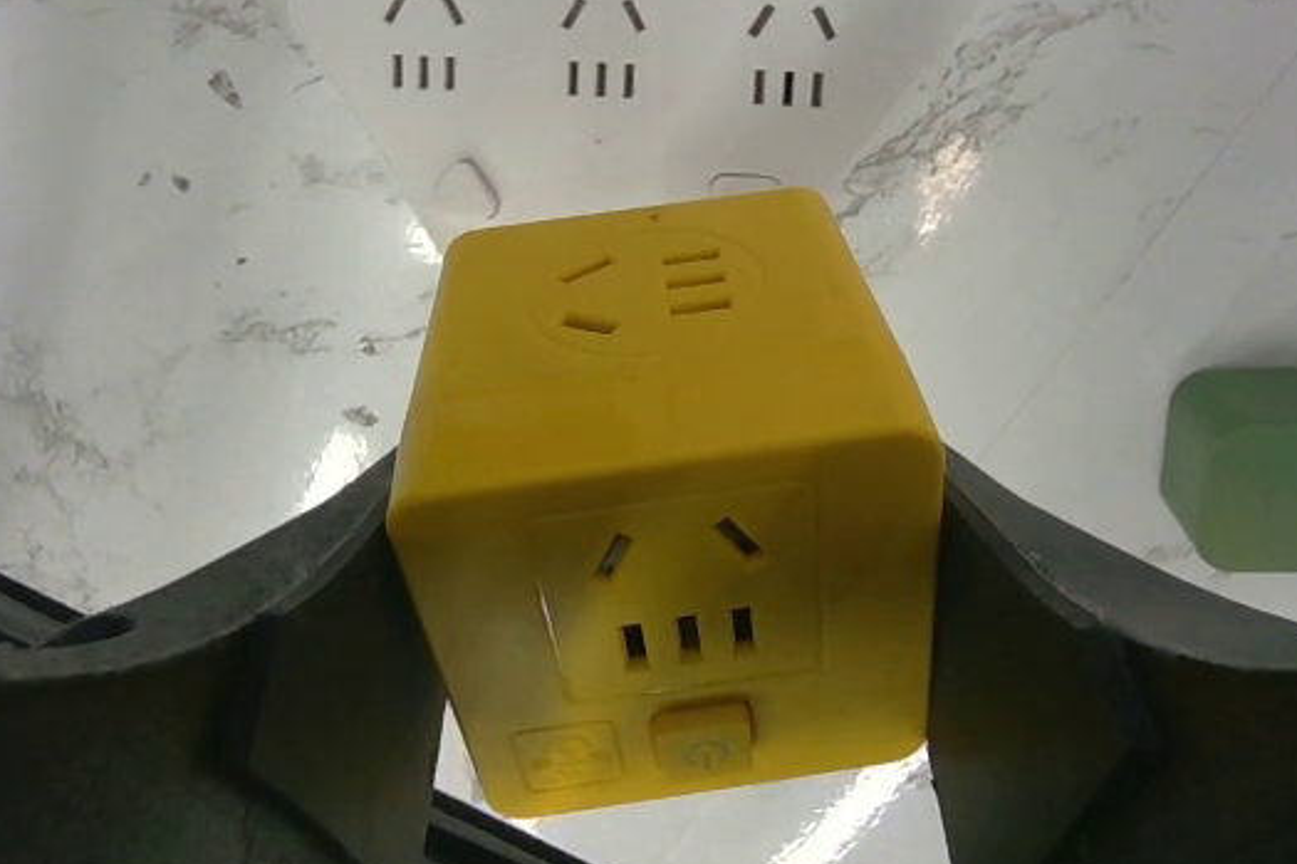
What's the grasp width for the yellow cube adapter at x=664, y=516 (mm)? 58
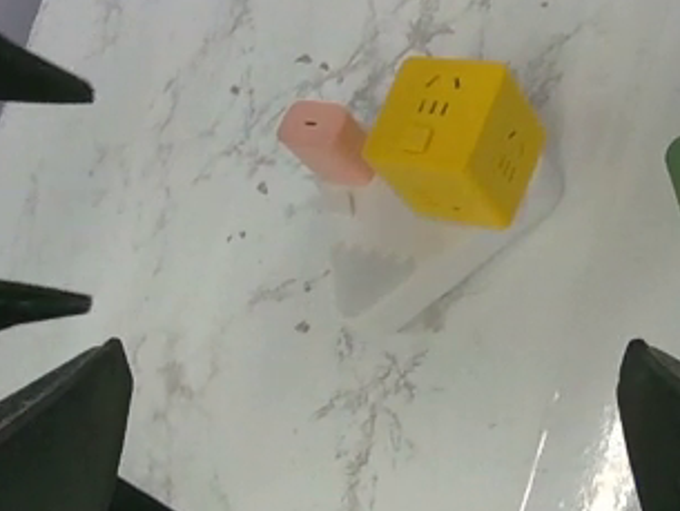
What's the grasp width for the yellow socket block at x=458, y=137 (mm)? 80
